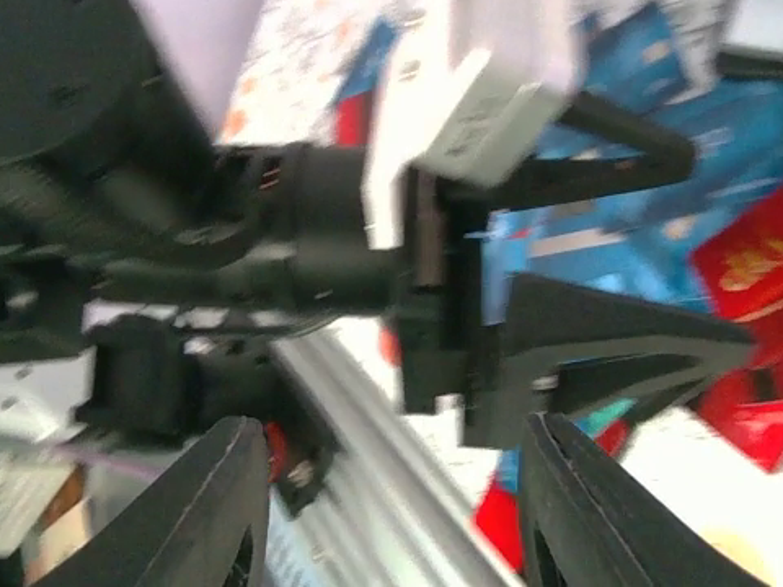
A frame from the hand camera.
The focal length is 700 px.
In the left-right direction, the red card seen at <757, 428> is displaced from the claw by 13 centimeters right.
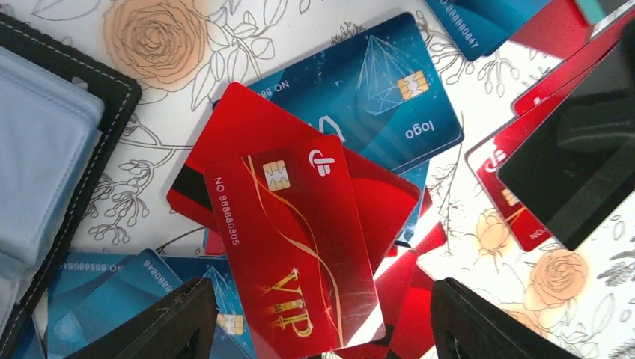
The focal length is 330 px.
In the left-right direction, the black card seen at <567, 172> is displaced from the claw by 11 centimeters right.
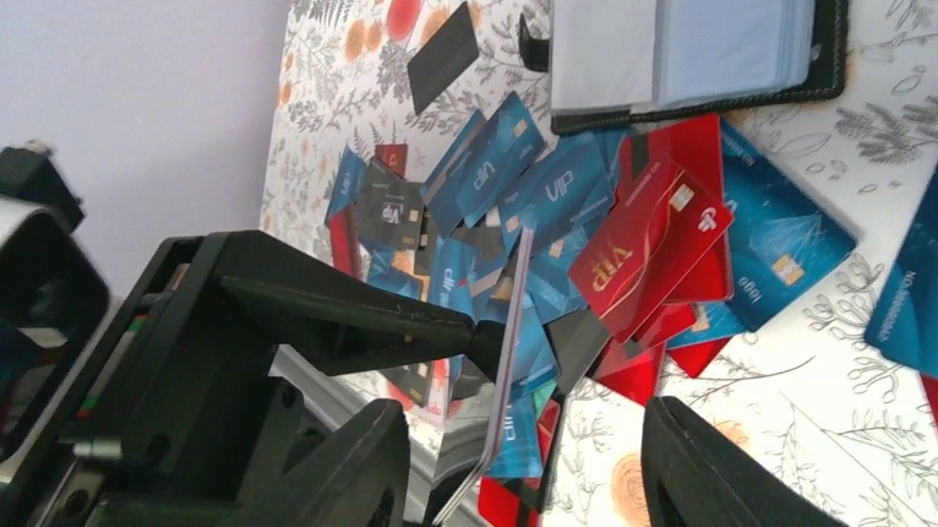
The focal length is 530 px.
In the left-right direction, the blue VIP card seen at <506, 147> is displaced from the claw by 2 centimeters left.
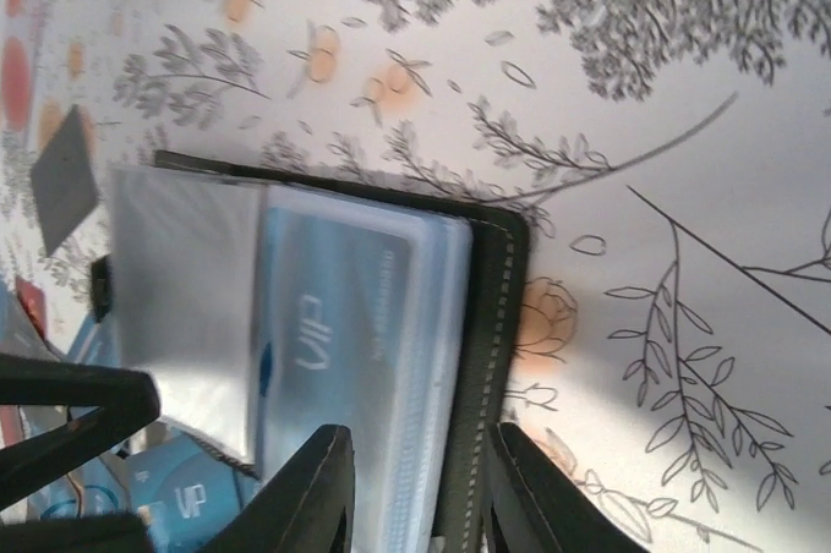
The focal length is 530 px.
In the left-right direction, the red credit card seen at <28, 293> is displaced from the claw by 25 centimeters left.
